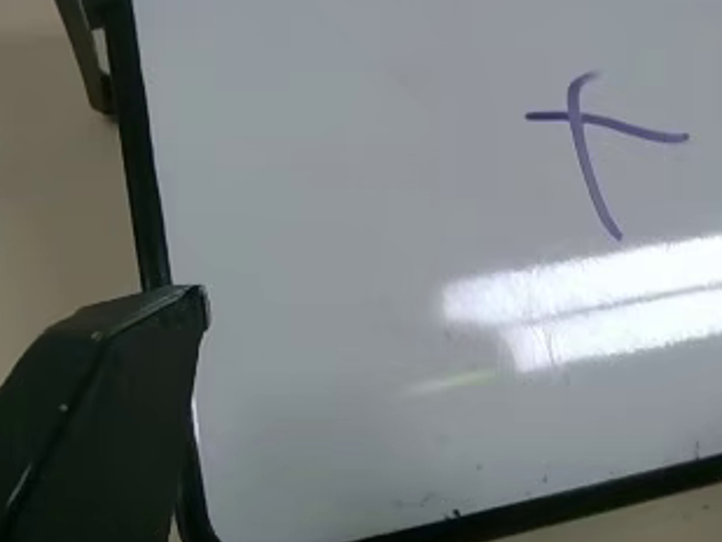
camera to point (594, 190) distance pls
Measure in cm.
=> I'd say 18.5 cm.
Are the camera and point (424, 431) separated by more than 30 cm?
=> no
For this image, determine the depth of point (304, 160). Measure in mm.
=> Its depth is about 177 mm.
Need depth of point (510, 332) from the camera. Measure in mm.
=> 174 mm.
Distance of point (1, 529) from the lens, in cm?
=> It's 6.3 cm away.
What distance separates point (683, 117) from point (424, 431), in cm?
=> ~8.9 cm
